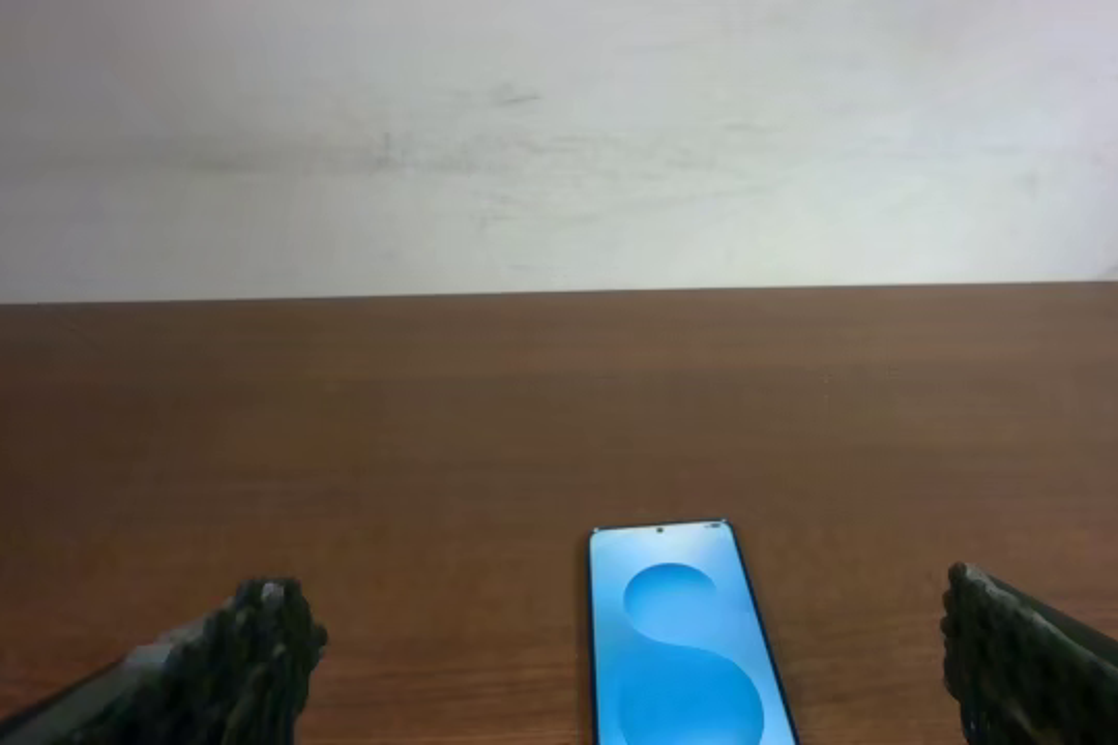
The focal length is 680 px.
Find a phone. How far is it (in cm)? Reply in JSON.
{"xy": [686, 683], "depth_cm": 26.9}
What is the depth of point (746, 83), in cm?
54.4
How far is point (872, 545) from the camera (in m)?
0.344
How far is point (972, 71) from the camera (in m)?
0.548
